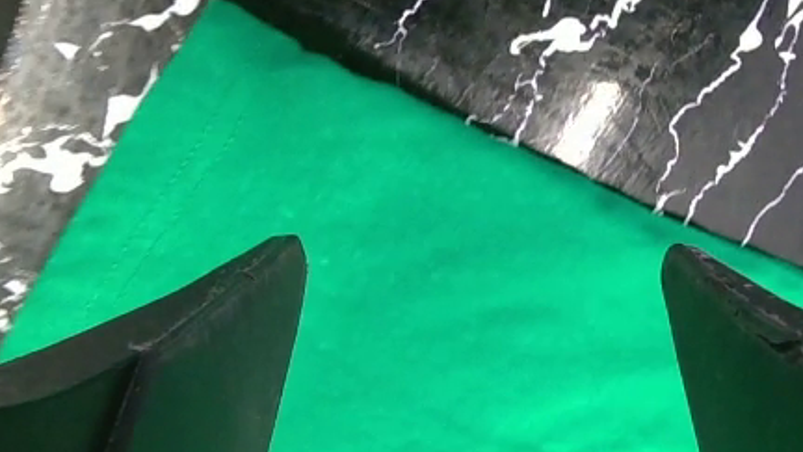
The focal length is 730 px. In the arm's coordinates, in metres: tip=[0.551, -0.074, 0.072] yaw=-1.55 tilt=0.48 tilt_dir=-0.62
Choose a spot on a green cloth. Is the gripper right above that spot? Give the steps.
Green cloth: at (484, 441)
Going straight down, the gripper lands at: (427, 147)
Error right in the image ≈ 0.017 m
Error up in the image ≈ -0.117 m
Image right, in the arm's axes = (cos(yaw), sin(yaw)) = (cos(-1.55), sin(-1.55)) = (0.021, -1.000)
Image up, in the arm's axes = (-sin(yaw), cos(yaw)) = (1.000, 0.021)
Move = error right × image right + error up × image up = 0.017 × (0.021, -1.000) + (-0.117) × (1.000, 0.021) = (-0.117, -0.019) m
New position = tip + move = (0.551, -0.074) + (-0.117, -0.019) = (0.434, -0.093) m
Distance to move = √((-0.117)² + (-0.019)²) = 0.119 m
Lined up (within 0.02 m)? 0.119 ≥ 0.02, so no
